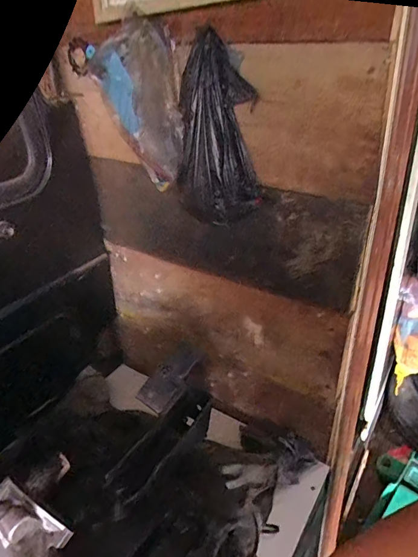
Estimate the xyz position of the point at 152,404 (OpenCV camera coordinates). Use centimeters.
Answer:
(-8.3, 18.4, 59.5)

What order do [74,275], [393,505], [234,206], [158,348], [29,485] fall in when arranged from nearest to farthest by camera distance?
[29,485], [234,206], [74,275], [158,348], [393,505]

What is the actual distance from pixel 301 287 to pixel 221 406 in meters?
0.39

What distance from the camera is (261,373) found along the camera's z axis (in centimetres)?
79.6

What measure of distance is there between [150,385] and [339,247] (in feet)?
1.12

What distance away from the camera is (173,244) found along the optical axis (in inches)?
29.82

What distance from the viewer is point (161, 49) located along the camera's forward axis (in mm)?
578

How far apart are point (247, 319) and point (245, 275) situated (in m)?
0.10

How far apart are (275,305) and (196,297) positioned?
17.4 cm

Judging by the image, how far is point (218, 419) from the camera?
899mm

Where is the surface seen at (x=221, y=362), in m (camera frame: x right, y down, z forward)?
(0.027, 0.172, 0.838)

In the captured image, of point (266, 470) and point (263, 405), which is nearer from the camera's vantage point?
point (266, 470)

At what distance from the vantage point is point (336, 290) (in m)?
0.62

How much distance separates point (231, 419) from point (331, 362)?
0.32m

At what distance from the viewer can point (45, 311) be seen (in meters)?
0.84

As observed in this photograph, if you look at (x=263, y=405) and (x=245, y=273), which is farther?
(x=263, y=405)

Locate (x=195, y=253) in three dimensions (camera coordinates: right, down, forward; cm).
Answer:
(-2.4, -4.5, 72.9)

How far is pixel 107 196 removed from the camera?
0.80 m

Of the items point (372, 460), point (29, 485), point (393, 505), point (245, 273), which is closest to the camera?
point (29, 485)

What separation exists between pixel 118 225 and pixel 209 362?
13.53 inches

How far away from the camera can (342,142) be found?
1.662ft

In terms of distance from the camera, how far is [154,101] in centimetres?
57.5

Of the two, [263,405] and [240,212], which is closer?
[240,212]
